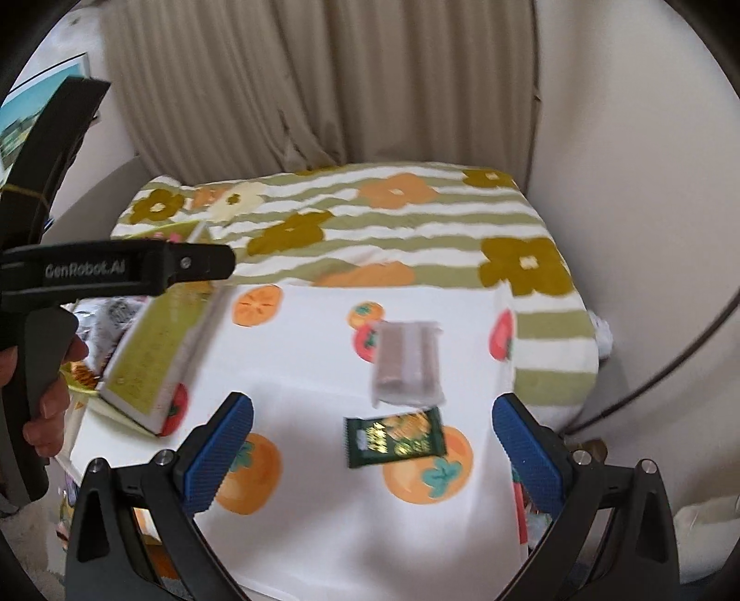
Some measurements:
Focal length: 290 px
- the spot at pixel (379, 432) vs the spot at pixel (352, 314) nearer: The spot at pixel (379, 432).
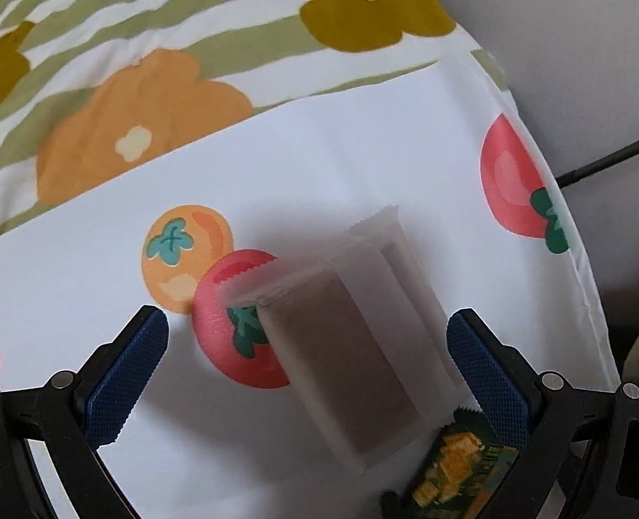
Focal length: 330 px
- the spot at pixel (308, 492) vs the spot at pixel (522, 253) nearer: The spot at pixel (308, 492).
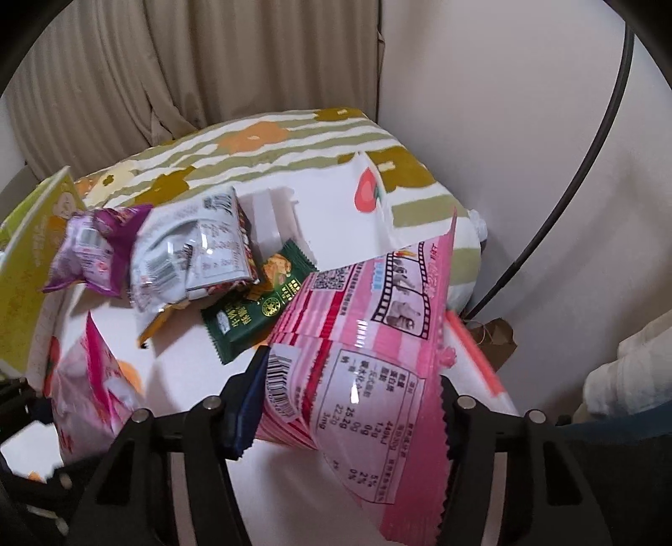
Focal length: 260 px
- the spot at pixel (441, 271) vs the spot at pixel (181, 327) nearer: The spot at pixel (441, 271).
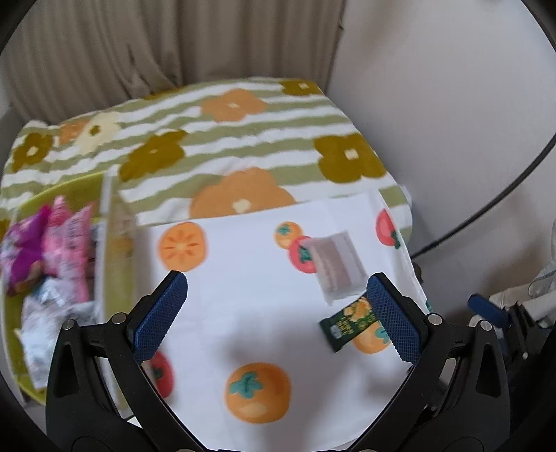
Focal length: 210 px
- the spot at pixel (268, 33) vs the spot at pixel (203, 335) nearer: The spot at pixel (203, 335).
